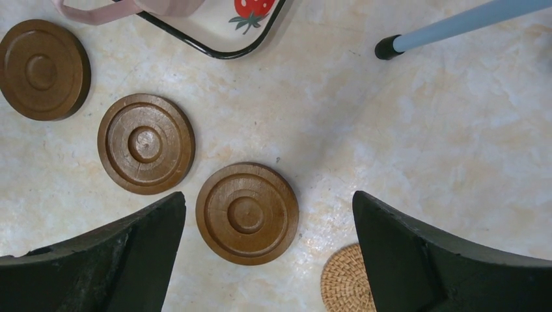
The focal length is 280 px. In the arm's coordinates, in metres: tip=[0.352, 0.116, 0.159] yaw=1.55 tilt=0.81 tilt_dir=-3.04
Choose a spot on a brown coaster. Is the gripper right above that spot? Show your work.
Brown coaster: pixel (45, 64)
Going straight down, the gripper lands at: (289, 168)
Offset right in the image ≈ -0.272 m
Offset up in the image ≈ 0.113 m
Image right, in the arm's axes = (cos(yaw), sin(yaw)) = (cos(1.55), sin(1.55)) = (0.021, 1.000)
Image up, in the arm's axes = (-sin(yaw), cos(yaw)) = (-1.000, 0.021)
Move = offset right × image right + offset up × image up = -0.272 × (0.021, 1.000) + 0.113 × (-1.000, 0.021) = (-0.119, -0.270) m
Target = tip + move = (0.352, 0.116) + (-0.119, -0.270) = (0.233, -0.154) m
Distance to move = √((-0.119)² + (-0.270)²) = 0.295 m
Lined up (within 0.02 m)? 0.295 ≥ 0.02, so no
